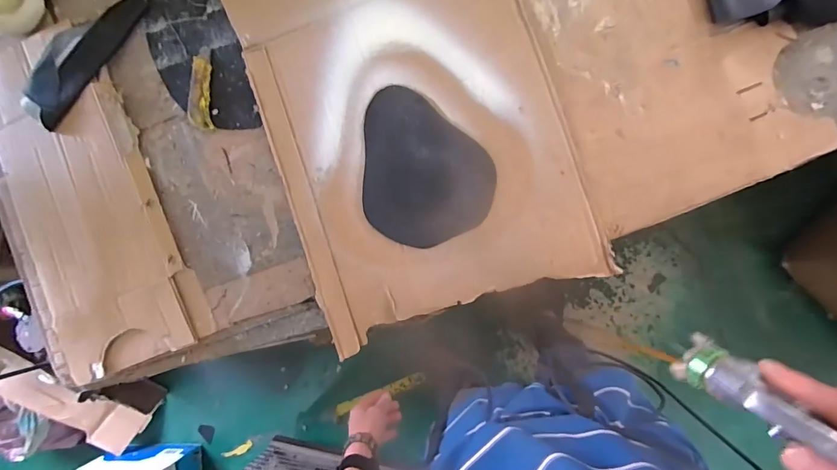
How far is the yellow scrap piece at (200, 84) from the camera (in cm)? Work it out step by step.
Opposite edges: (201, 49), (205, 130)
True size ~ 14.0 cm
Size in the image = sqrt((205 - 201)**2 + (130 - 49)**2) = 81 px
Focal length ~ 400 px
Depth = focal length * true size / size in the image = 400 * 14.0 / 81 = 69.1 cm
